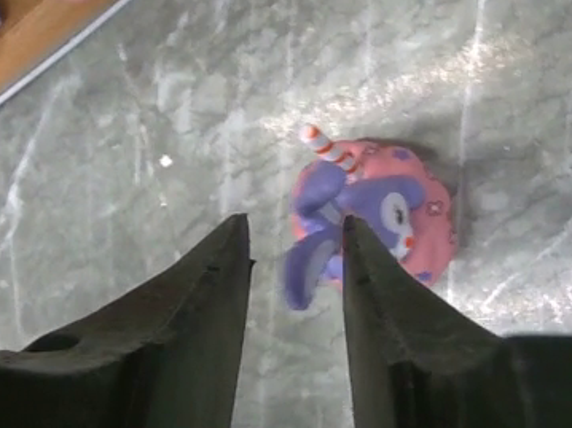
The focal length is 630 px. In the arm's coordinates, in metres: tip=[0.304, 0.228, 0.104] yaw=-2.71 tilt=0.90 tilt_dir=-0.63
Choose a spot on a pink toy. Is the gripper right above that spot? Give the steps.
Pink toy: at (380, 183)
Going straight down, the gripper lands at: (379, 202)
Offset right in the image ≈ 0.000 m
Offset up in the image ≈ 0.005 m
Image right, in the arm's axes = (cos(yaw), sin(yaw)) = (cos(-2.71), sin(-2.71)) = (-0.908, -0.418)
Image up, in the arm's axes = (-sin(yaw), cos(yaw)) = (0.418, -0.908)
Move = offset right · image right + offset up · image up = 0.000 · (-0.908, -0.418) + 0.005 · (0.418, -0.908) = (0.002, -0.005) m
New position = tip + move = (0.304, 0.228) + (0.002, -0.005) = (0.306, 0.223) m
Length of the move = √(0.002² + (-0.005)²) = 0.005 m
Lined up (within 0.02 m)? 0.005 < 0.02, so yes
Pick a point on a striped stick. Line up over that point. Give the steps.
Striped stick: at (344, 159)
Going straight down, the gripper lands at: (379, 202)
Offset right in the image ≈ -0.008 m
Offset up in the image ≈ 0.013 m
Image right, in the arm's axes = (cos(yaw), sin(yaw)) = (cos(-2.71), sin(-2.71)) = (-0.908, -0.418)
Image up, in the arm's axes = (-sin(yaw), cos(yaw)) = (0.418, -0.908)
Move = offset right · image right + offset up · image up = -0.008 · (-0.908, -0.418) + 0.013 · (0.418, -0.908) = (0.013, -0.008) m
New position = tip + move = (0.304, 0.228) + (0.013, -0.008) = (0.317, 0.220) m
Length of the move = √(0.013² + (-0.008)²) = 0.015 m
Lined up before moving (within 0.02 m)? 0.015 < 0.02, so yes
